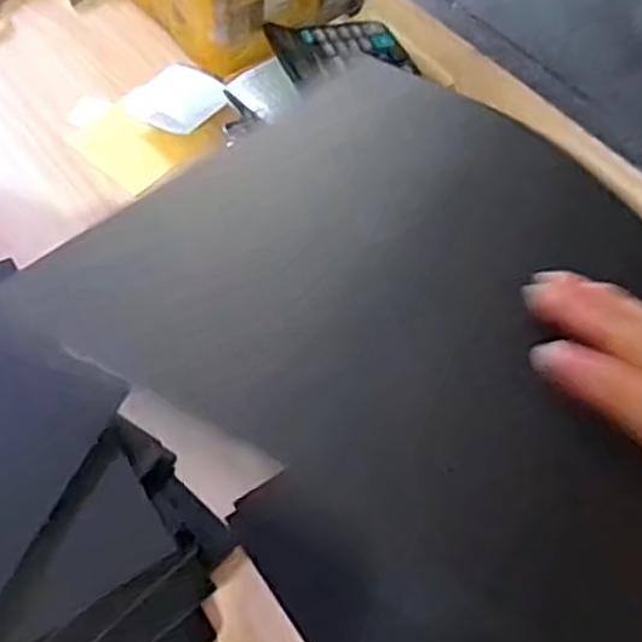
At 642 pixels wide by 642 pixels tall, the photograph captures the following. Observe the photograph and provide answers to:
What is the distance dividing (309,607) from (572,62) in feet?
6.307

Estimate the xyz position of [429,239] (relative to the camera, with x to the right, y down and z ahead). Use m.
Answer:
(0.082, -0.063, 0.616)

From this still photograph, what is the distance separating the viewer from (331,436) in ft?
2.007

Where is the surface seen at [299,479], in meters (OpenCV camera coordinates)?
(-0.016, 0.112, 0.597)

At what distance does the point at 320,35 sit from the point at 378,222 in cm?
27.3

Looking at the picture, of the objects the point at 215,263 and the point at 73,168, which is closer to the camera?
the point at 215,263

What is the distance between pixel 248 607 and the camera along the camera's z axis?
548 millimetres

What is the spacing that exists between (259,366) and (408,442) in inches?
4.83

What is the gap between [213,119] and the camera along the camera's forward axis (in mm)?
732

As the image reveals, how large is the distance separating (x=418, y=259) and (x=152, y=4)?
0.438 m

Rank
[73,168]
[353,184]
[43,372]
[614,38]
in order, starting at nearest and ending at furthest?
[43,372] < [353,184] < [73,168] < [614,38]

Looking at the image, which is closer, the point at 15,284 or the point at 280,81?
the point at 15,284

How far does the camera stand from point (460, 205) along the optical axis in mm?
605

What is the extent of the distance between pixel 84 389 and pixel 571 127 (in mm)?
528

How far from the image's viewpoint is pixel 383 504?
0.600 metres

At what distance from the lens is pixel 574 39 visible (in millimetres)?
2134

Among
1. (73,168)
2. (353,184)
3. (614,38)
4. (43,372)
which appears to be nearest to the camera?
(43,372)

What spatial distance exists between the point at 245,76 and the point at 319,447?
36.8 centimetres

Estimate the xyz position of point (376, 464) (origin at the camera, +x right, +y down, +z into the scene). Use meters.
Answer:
(0.039, 0.103, 0.605)

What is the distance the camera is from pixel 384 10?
863mm

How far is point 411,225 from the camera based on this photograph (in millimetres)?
614

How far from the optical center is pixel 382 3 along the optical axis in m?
0.872

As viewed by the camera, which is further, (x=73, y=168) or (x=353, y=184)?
(x=73, y=168)
